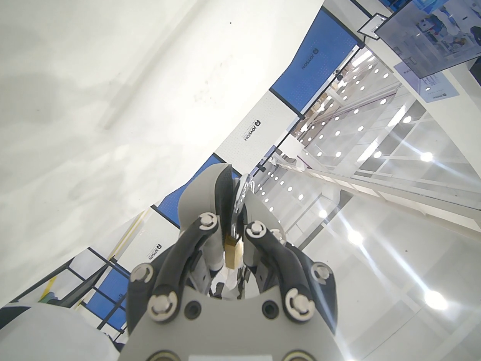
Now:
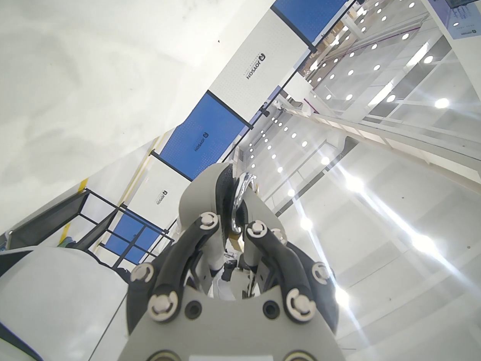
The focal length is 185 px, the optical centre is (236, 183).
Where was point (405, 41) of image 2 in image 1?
[383, 105]
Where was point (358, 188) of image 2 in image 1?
[360, 242]
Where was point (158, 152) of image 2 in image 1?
[157, 204]
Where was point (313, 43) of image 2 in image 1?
[302, 112]
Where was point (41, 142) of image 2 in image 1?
[79, 216]
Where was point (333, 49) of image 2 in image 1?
[319, 114]
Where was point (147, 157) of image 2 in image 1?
[146, 209]
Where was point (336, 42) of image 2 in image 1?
[322, 108]
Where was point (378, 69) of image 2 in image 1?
[362, 129]
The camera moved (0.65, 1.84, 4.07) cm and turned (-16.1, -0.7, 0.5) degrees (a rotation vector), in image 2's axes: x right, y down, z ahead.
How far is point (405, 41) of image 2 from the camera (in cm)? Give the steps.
In image 1: (383, 105)
Lens distortion: too large to triangulate
Depth ≈ 697.4 cm
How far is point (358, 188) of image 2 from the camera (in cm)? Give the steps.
In image 1: (360, 242)
Lens distortion: small
Corrected for the turn = (360, 242) rotated by (16.1, 0.7, -0.5) degrees = (358, 187)
Shift in y = 187 − 188 = -1 px, too small to triangulate
Depth ≈ 785.4 cm
